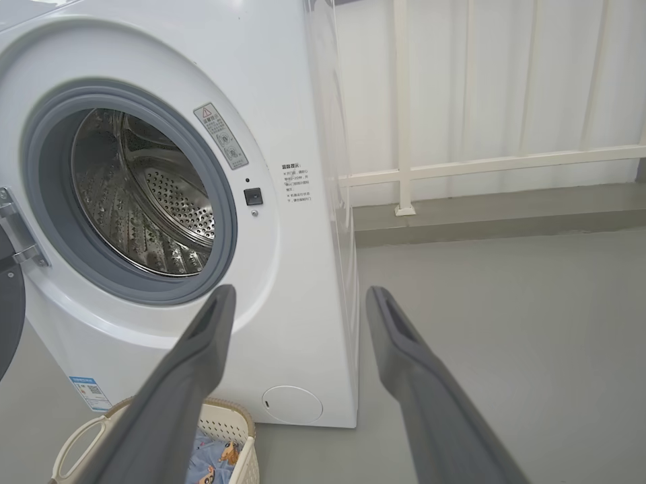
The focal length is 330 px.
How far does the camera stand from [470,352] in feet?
2.392

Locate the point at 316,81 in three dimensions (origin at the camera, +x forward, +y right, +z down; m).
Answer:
(0.331, -0.007, -0.162)

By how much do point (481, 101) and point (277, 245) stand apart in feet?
3.030

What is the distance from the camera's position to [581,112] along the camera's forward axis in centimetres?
101.9

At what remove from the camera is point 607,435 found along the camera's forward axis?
0.533m

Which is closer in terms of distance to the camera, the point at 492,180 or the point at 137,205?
the point at 137,205

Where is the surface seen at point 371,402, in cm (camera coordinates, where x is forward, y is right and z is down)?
(63.8, 9.2, 30.8)

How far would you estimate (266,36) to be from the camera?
1.004ft

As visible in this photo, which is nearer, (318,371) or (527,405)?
(318,371)

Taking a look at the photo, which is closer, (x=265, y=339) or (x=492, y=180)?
(x=265, y=339)

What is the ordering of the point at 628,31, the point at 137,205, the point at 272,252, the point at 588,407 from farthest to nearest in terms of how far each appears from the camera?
1. the point at 628,31
2. the point at 137,205
3. the point at 588,407
4. the point at 272,252

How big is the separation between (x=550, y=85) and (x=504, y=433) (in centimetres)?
95.7

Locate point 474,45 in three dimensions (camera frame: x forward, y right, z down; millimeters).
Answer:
(967, 433, -564)

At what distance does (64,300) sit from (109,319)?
8.1cm

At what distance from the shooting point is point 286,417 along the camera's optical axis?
1.874ft

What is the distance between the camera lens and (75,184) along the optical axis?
0.492 meters

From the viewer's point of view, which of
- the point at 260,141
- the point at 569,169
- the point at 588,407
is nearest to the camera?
the point at 260,141

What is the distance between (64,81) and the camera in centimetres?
35.4

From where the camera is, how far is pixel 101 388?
23.68 inches

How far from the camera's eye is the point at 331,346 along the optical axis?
47.8 centimetres

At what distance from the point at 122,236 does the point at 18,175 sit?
9.10 inches

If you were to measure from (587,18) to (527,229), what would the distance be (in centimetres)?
60.3

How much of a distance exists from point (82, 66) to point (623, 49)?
4.234 feet
